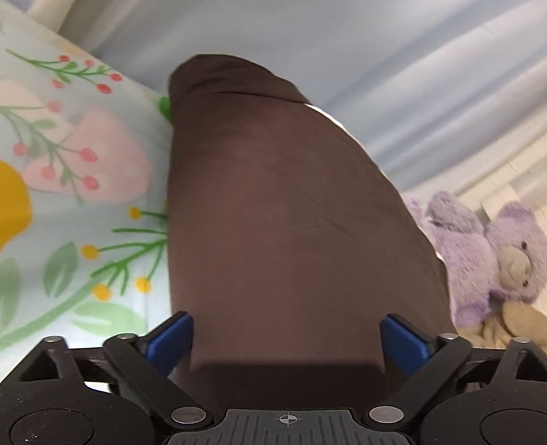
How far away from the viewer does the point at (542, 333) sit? 0.463 metres
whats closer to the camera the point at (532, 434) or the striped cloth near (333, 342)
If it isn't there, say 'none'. none
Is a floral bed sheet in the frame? yes
